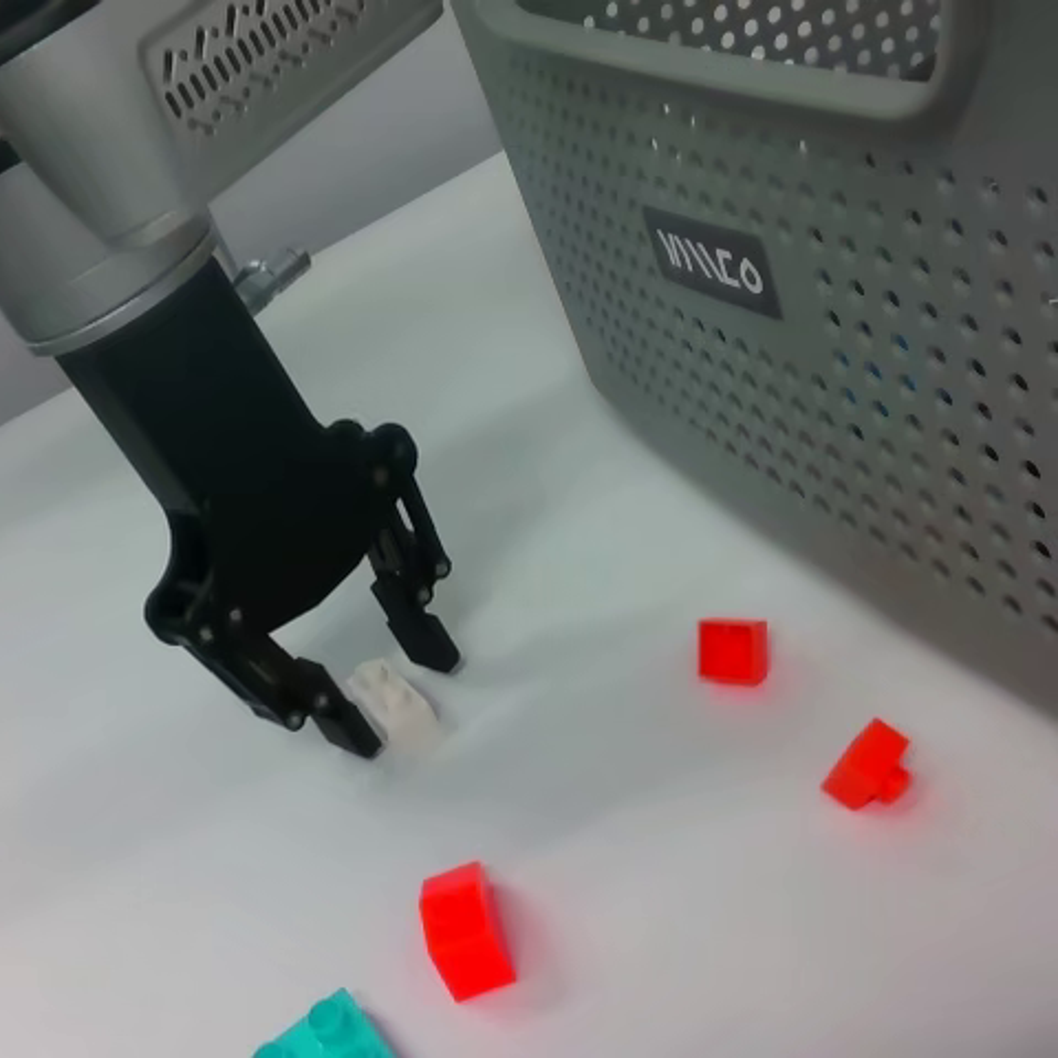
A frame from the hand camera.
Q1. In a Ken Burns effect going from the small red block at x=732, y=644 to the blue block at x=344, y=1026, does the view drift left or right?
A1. left

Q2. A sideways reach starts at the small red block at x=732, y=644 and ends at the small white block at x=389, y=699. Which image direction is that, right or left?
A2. left

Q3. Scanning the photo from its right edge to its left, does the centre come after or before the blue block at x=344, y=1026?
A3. before

